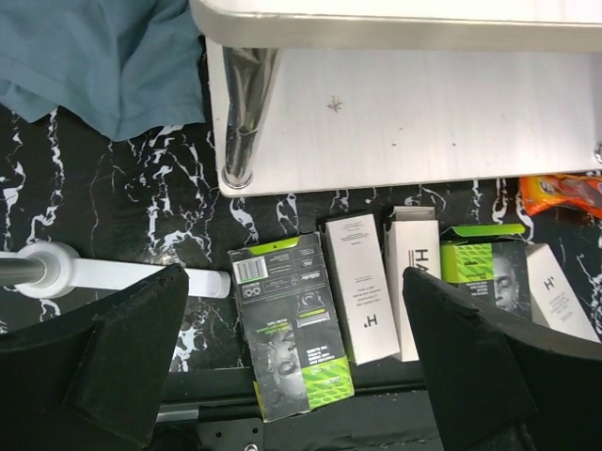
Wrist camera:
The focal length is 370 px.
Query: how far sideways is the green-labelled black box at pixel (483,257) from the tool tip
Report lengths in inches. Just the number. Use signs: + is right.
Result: 8.4
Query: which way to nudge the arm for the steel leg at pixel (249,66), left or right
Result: left
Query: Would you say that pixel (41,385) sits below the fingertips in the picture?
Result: yes
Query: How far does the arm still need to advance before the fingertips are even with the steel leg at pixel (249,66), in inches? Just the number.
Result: 2.0
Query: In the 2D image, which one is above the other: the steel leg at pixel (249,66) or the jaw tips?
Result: the steel leg at pixel (249,66)
